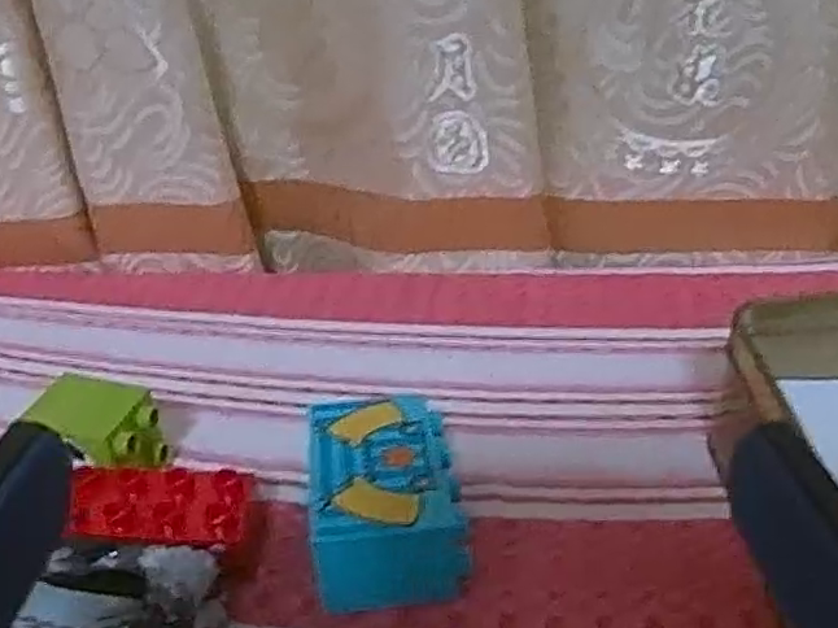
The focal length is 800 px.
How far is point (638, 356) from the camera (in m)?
0.320
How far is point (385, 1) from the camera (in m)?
0.353
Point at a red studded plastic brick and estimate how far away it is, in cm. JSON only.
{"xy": [143, 506], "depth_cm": 22.2}
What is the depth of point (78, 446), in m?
0.240
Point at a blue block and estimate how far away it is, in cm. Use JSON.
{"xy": [388, 530], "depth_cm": 19.7}
